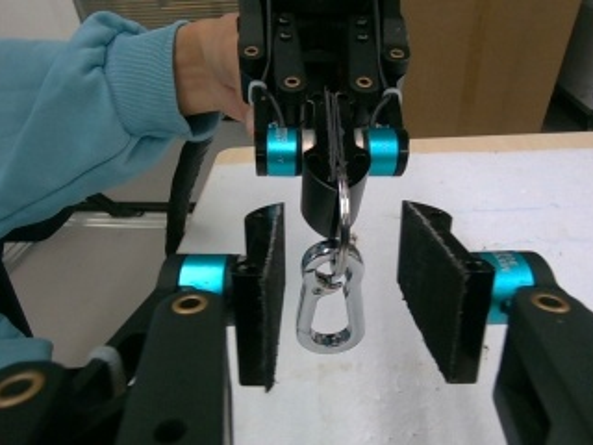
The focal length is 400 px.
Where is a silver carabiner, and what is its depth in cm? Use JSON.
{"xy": [319, 284], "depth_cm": 12.2}
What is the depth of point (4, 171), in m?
0.29
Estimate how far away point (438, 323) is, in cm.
9.3
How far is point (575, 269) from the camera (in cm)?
34.2
